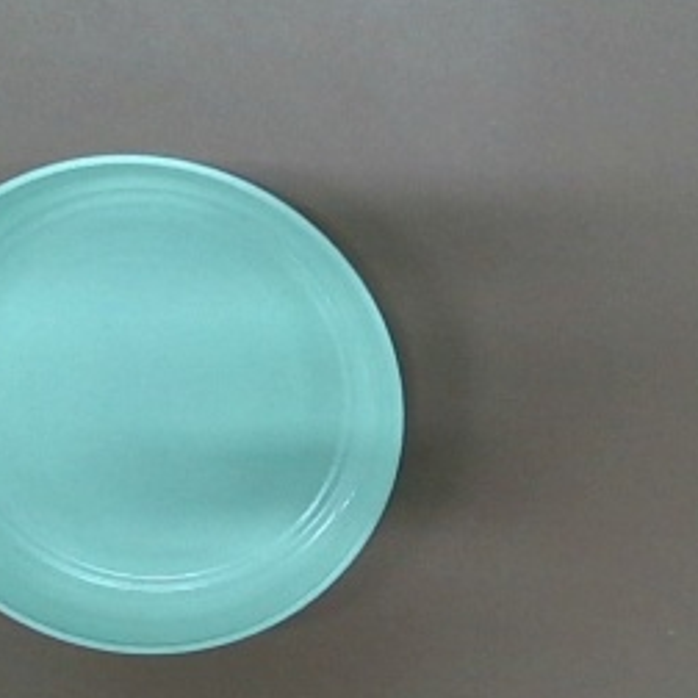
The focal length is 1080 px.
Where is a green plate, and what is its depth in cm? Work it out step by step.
Position in the image: (142, 403)
Opposite edges: (113, 649), (162, 159)
Apparent size = √((162 − 113)² + (649 − 159)²) = 492 px
Physical size ≈ 19.5 cm
Distance from the camera = focal length × physical size ÷ apparent size = 1080 × 19.5 ÷ 492 = 42.8 cm
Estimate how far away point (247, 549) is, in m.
0.442
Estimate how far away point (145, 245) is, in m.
0.408
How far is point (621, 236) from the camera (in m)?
0.414
